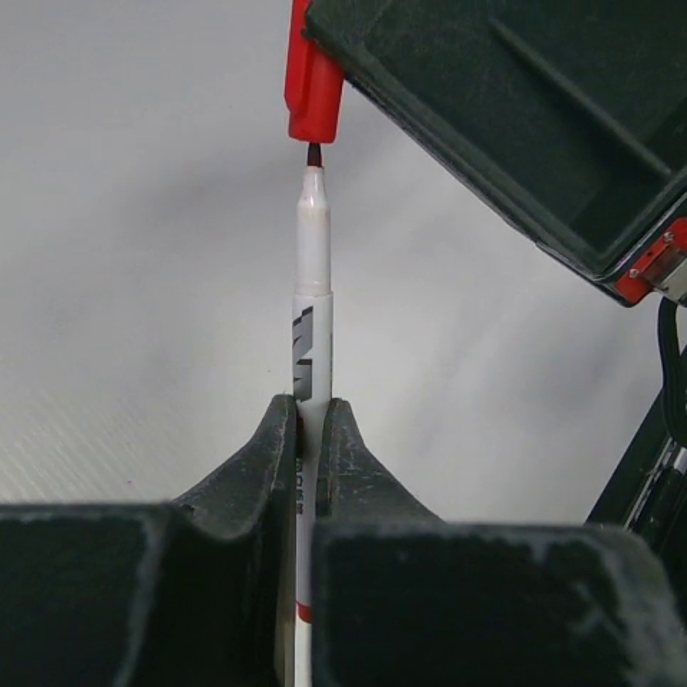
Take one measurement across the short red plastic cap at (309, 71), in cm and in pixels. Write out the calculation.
True size ≈ 1.2 cm
Opposite edges: (286, 69), (343, 75)
Apparent size = sqrt((343 - 286)^2 + (75 - 69)^2) = 57 px
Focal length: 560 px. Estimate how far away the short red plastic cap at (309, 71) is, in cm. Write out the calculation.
Depth = focal length * true size / apparent size = 560 * 1.2 / 57 = 11.8 cm
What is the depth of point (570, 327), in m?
0.431
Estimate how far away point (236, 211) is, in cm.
36.9
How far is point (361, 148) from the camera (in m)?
0.433
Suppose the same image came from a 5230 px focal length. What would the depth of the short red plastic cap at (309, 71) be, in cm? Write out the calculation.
Depth = focal length * true size / apparent size = 5230 * 1.2 / 57 = 110.1 cm
